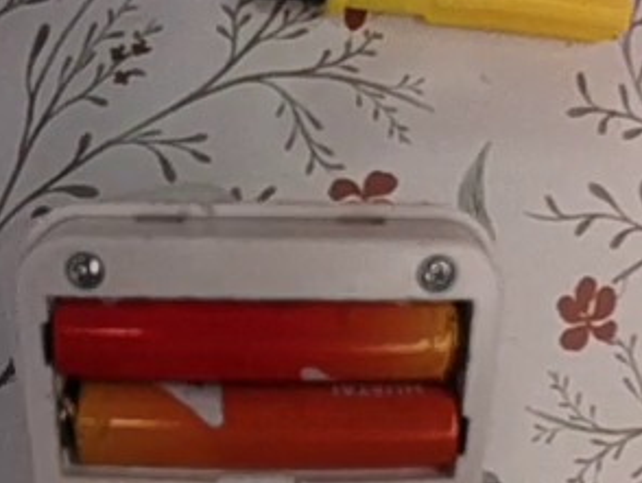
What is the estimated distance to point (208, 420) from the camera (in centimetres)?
7.7

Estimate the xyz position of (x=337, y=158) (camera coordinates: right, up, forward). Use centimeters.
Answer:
(0.4, 1.9, 17.3)

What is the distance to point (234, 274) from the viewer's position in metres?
0.07

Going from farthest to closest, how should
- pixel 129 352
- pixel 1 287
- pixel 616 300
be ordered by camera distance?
pixel 616 300 → pixel 1 287 → pixel 129 352

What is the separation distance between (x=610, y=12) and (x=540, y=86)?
0.03 m

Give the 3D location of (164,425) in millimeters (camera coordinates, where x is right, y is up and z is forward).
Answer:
(-16, -20, 76)

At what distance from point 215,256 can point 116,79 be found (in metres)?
0.11

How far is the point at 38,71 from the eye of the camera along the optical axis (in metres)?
0.17

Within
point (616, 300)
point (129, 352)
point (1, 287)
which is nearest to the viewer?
point (129, 352)

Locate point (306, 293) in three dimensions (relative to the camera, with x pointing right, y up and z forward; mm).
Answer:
(-1, -5, 74)

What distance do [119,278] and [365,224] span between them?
27 millimetres

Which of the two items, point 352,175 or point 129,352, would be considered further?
point 352,175

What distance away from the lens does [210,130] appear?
0.17 metres

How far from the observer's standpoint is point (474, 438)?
0.260 ft

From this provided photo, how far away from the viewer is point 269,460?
0.08 m

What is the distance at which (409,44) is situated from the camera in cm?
18.0

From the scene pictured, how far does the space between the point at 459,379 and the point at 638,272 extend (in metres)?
0.12

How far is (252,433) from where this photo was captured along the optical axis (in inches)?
3.03

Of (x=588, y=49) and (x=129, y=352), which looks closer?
(x=129, y=352)

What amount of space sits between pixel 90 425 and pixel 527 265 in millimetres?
127

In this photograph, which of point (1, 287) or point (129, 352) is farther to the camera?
point (1, 287)

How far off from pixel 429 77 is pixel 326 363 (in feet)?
0.39

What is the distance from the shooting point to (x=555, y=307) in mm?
178
